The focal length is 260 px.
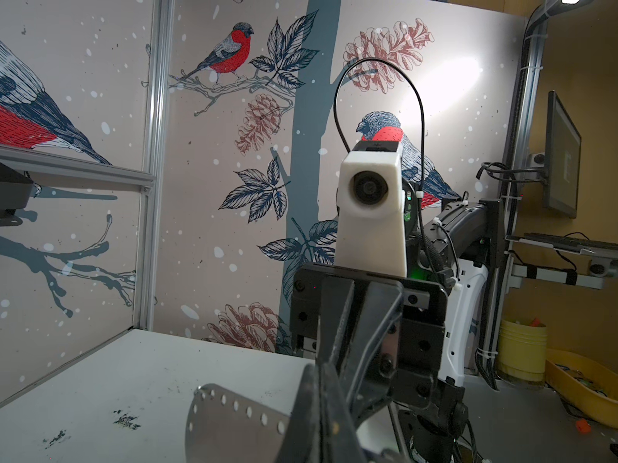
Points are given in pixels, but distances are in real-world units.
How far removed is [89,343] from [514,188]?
115.9 cm

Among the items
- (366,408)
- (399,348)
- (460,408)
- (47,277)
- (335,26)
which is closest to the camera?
(366,408)

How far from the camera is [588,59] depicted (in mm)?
685

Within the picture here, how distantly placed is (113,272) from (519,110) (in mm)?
1155

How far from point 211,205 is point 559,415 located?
101.6cm

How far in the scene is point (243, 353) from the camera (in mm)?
720

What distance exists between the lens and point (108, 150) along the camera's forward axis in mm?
664

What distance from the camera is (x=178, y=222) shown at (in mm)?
806

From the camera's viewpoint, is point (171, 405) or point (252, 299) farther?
point (252, 299)

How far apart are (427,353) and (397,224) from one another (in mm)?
79

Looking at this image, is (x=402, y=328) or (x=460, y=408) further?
(x=460, y=408)

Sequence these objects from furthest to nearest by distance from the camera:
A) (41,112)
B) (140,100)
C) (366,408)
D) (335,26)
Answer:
(140,100) > (335,26) > (41,112) > (366,408)

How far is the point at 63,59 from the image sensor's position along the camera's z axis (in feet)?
1.789

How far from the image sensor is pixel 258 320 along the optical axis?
804 mm

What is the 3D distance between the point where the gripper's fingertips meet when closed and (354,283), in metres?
0.076

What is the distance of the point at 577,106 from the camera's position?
2.299 feet

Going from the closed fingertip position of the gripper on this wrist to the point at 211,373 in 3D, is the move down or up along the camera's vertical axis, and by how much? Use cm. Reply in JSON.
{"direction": "down", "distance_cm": 26.1}

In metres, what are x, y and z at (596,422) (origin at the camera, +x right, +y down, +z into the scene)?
(0.663, 0.412, 0.587)

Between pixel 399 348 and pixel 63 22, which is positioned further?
pixel 63 22

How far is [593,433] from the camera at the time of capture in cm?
55.5

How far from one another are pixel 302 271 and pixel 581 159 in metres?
0.975

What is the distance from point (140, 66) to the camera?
720 mm

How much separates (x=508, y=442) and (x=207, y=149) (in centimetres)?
96.4

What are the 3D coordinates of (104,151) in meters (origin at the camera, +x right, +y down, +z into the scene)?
(-0.502, -0.186, 0.655)

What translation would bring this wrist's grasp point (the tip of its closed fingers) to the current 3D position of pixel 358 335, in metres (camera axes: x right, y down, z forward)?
(0.022, -0.002, 0.032)

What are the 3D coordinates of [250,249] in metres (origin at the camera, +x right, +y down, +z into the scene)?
(-0.170, 0.050, 0.781)

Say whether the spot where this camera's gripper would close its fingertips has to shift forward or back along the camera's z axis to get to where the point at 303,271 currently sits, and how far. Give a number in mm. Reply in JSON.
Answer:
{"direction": "forward", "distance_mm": 82}
